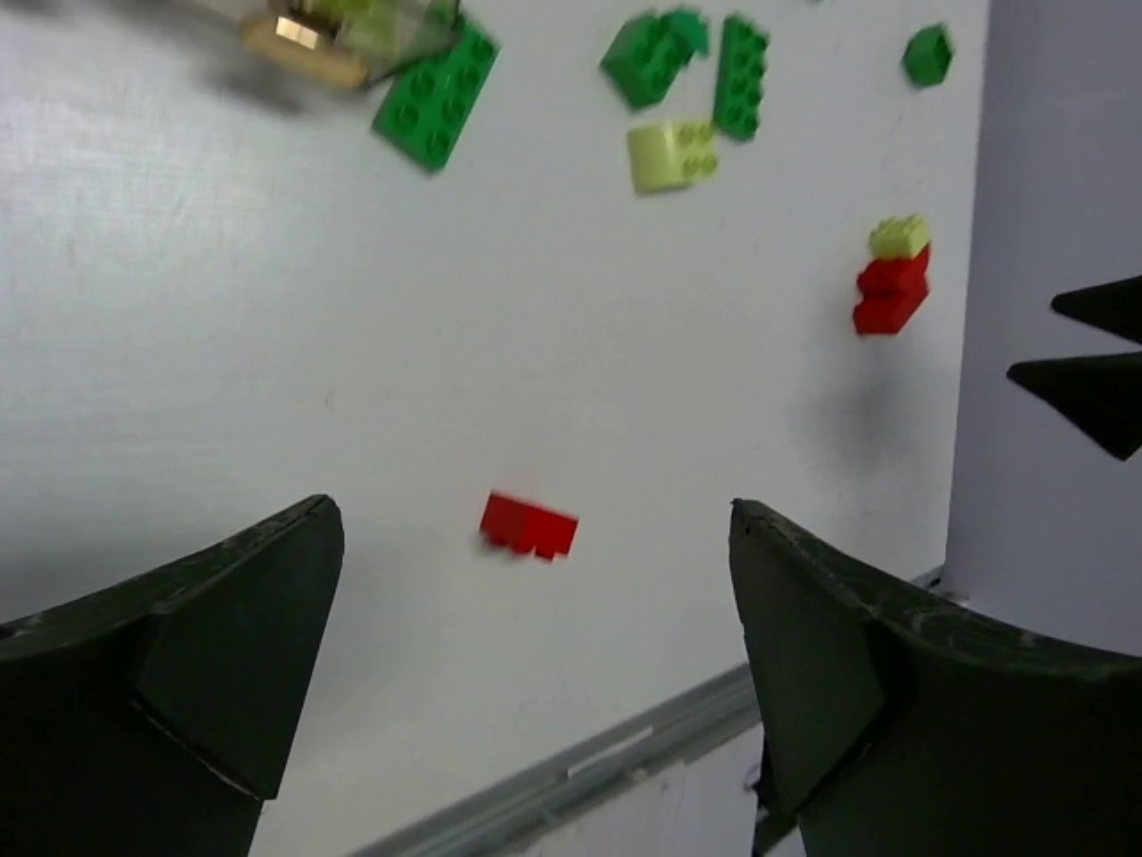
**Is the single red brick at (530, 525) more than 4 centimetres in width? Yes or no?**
No.

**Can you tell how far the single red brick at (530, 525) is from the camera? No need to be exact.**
Somewhere near 12 inches.

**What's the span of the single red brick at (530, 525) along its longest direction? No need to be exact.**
I make the single red brick at (530, 525) about 2 inches.

